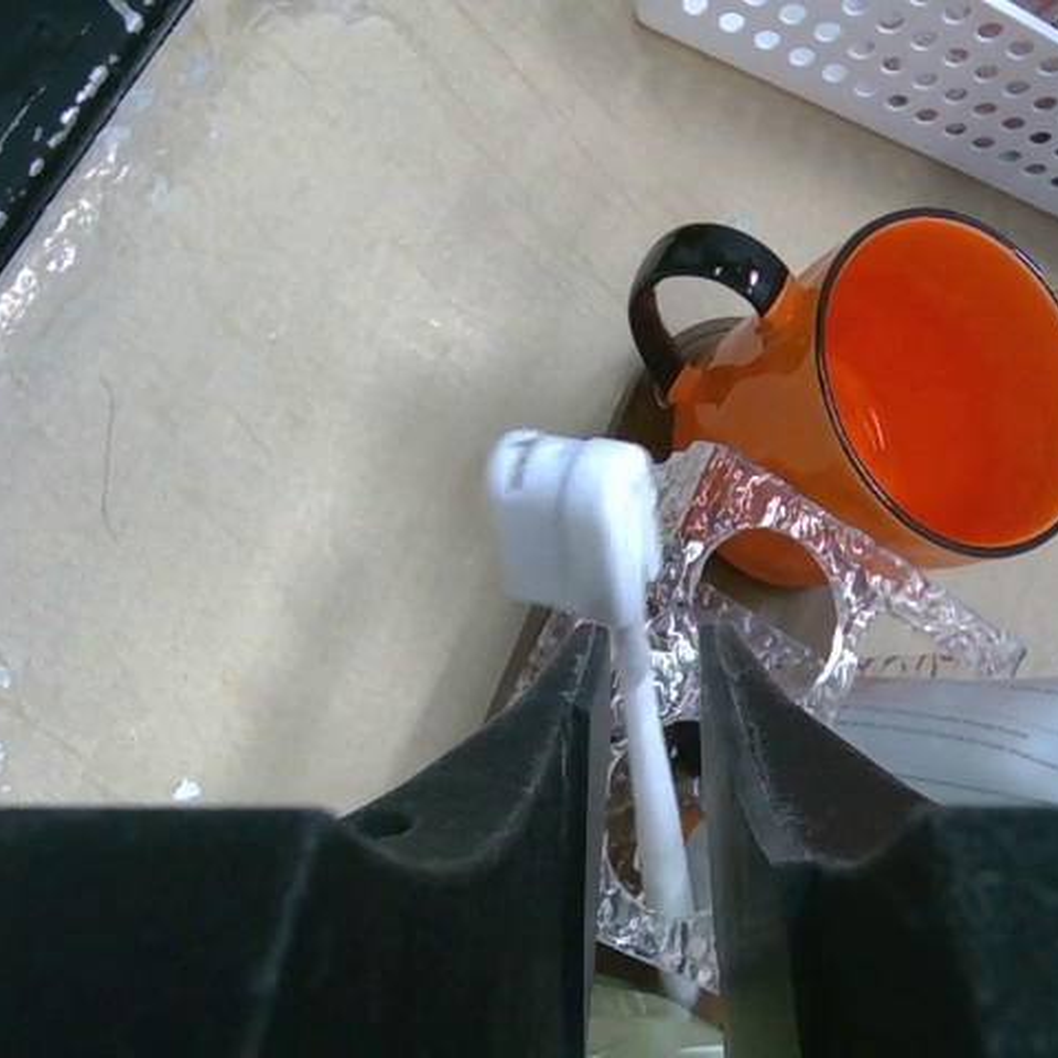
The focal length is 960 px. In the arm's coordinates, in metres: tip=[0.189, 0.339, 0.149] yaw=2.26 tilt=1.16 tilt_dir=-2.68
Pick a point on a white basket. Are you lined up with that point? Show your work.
White basket: pixel (953, 76)
Spot straight below the gripper: (432, 689)
Offset right in the image: about 0.163 m
Offset up in the image: about 0.220 m
Image right, in the arm's axes = (cos(yaw), sin(yaw)) = (cos(2.26), sin(2.26)) = (-0.636, 0.772)
Image up, in the arm's axes = (-sin(yaw), cos(yaw)) = (-0.772, -0.636)
Move = offset right * image right + offset up * image up = 0.163 * (-0.636, 0.772) + 0.220 * (-0.772, -0.636) = (-0.274, -0.014) m
New position = tip + move = (0.189, 0.339) + (-0.274, -0.014) = (-0.085, 0.325) m
Length of the move = sqrt((-0.274)^2 + (-0.014)^2) = 0.274 m
Lined up (within 0.02 m)? 0.274 >= 0.02, so no
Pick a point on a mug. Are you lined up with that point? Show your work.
Mug: pixel (895, 386)
Spot straight below the gripper: (432, 689)
Offset right in the image: about 0.125 m
Offset up in the image: about 0.094 m
Image right, in the arm's axes = (cos(yaw), sin(yaw)) = (cos(2.26), sin(2.26)) = (-0.636, 0.772)
Image up, in the arm's axes = (-sin(yaw), cos(yaw)) = (-0.772, -0.636)
Move = offset right * image right + offset up * image up = 0.125 * (-0.636, 0.772) + 0.094 * (-0.772, -0.636) = (-0.152, 0.037) m
New position = tip + move = (0.189, 0.339) + (-0.152, 0.037) = (0.037, 0.376) m
Length of the move = sqrt((-0.152)^2 + 0.037^2) = 0.156 m
Lined up (within 0.02 m)? 0.156 >= 0.02, so no
